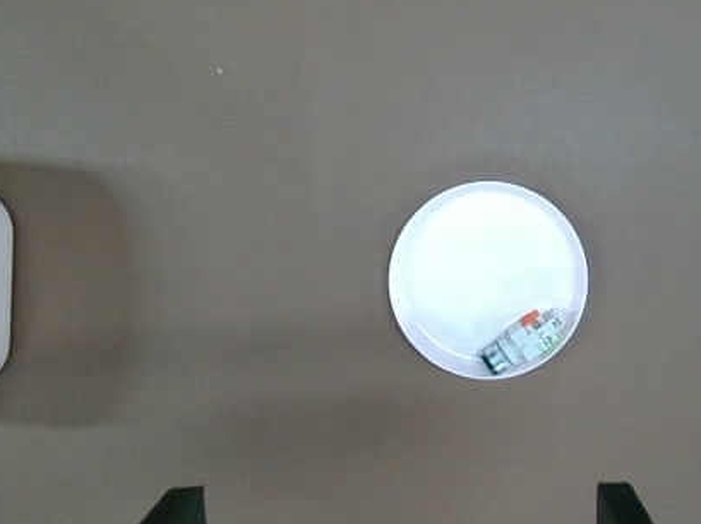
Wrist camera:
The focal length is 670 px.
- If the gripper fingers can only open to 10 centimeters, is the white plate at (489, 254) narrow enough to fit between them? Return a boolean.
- false
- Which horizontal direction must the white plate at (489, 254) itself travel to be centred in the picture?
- left
